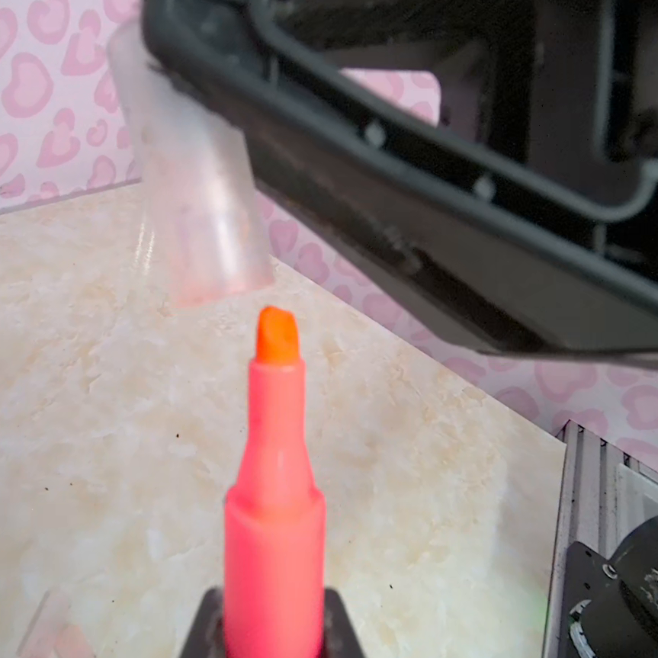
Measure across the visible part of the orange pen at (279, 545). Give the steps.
Actual size ≈ 1.3 cm
Edge pixels: (225, 544), (323, 546)
Apparent size = sqrt((323 - 225)^2 + (546 - 544)^2) = 98 px
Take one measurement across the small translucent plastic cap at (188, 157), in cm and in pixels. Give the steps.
Actual size ≈ 1.5 cm
Edge pixels: (141, 169), (245, 143)
Apparent size = sqrt((245 - 141)^2 + (169 - 143)^2) = 107 px
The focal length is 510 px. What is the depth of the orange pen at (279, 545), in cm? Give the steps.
Distance = focal length * actual size / apparent size = 510 * 1.3 / 98 = 6.8 cm
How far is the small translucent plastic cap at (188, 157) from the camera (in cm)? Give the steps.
Distance = focal length * actual size / apparent size = 510 * 1.5 / 107 = 7.1 cm
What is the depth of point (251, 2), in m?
0.064
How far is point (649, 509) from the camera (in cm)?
59.0
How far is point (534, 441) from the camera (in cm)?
62.3
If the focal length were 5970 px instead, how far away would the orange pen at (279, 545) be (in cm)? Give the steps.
Distance = focal length * actual size / apparent size = 5970 * 1.3 / 98 = 79.2 cm
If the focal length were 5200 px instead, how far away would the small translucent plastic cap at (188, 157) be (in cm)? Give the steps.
Distance = focal length * actual size / apparent size = 5200 * 1.5 / 107 = 72.9 cm
